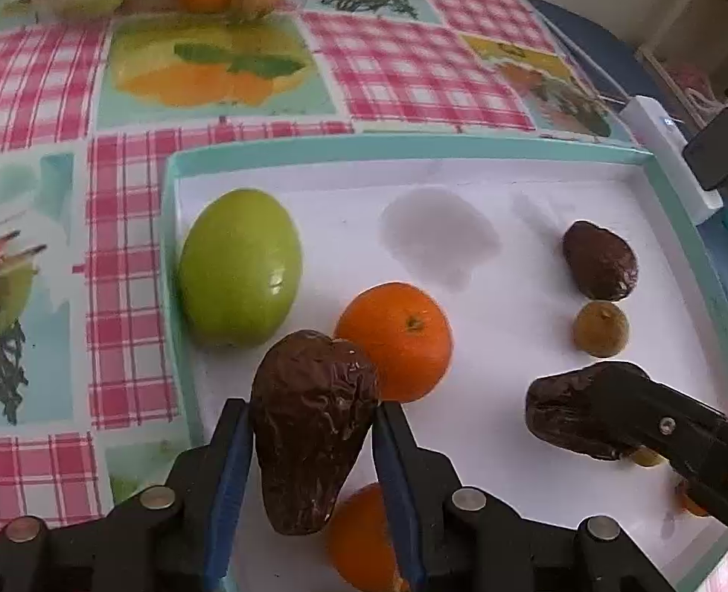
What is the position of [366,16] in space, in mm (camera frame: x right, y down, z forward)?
(7, -197, 280)

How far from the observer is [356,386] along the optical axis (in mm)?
111

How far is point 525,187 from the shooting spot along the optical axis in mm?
229

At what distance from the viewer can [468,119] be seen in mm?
236

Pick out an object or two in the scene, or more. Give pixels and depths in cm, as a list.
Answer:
- dark wrinkled fruit [310, 438]: 10.6 cm
- green apple [240, 276]: 12.7 cm
- white tray [486, 185]: 22.0 cm

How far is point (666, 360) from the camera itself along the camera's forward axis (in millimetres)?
217

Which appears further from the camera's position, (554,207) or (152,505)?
(554,207)

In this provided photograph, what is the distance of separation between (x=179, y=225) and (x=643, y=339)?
0.233 m

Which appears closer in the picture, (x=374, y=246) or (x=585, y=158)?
(x=374, y=246)

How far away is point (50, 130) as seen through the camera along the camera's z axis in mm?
159

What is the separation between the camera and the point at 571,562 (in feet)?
0.222

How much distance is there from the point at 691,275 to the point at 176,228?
29.0 centimetres

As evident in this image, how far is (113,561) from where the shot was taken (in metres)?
0.055

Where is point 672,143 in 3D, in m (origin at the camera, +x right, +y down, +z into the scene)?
(0.257, -0.121, 0.297)

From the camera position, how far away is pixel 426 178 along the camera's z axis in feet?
0.669

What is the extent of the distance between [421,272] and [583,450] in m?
0.095

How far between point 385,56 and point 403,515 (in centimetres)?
24.7

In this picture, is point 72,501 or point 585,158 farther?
point 585,158
